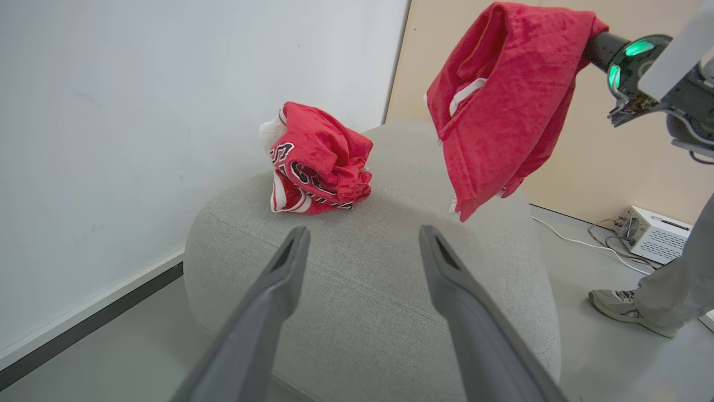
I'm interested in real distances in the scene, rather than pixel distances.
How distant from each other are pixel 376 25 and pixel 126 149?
108.2 cm

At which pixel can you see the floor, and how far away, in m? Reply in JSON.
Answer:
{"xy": [608, 362], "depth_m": 0.654}

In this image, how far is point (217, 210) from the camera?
1.310 ft

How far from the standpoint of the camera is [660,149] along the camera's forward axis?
111.7 centimetres

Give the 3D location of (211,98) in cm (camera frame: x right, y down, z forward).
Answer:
(-32.3, -25.2, 58.8)

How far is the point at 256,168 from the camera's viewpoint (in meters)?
0.797

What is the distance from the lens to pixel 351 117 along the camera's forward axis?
48.33 inches

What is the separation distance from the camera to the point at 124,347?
1.651 feet

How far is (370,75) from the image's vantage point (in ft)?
4.085

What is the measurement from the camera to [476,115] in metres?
0.253

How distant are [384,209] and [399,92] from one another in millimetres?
1169

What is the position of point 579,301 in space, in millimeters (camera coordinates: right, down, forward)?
(710, 284, 843)

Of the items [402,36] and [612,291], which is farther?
[402,36]

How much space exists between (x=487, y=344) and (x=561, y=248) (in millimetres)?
1342

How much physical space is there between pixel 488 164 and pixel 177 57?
57.5cm

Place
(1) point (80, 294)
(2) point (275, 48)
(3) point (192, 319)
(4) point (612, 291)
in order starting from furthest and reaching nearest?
(4) point (612, 291) → (2) point (275, 48) → (3) point (192, 319) → (1) point (80, 294)

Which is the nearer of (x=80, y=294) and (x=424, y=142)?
(x=80, y=294)

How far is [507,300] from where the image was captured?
319 mm
